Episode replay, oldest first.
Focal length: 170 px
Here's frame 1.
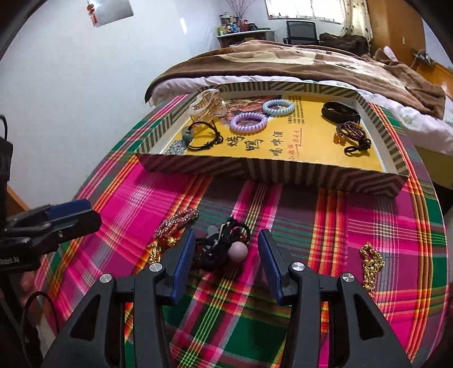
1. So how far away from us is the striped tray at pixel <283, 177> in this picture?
Roughly 157 mm
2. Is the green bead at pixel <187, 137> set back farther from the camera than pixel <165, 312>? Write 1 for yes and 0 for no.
1
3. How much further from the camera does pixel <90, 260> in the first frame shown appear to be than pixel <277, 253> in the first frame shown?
Roughly 63 mm
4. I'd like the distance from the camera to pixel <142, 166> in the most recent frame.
Roughly 244 mm
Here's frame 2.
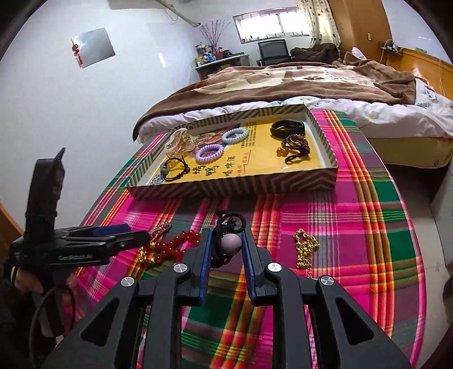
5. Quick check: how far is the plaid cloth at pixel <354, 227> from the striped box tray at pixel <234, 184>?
Roughly 148 mm
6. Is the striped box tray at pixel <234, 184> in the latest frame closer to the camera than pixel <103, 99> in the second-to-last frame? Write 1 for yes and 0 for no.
1
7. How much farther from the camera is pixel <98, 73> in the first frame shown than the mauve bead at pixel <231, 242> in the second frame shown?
706 mm
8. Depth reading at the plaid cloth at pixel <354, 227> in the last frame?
Roughly 143 mm
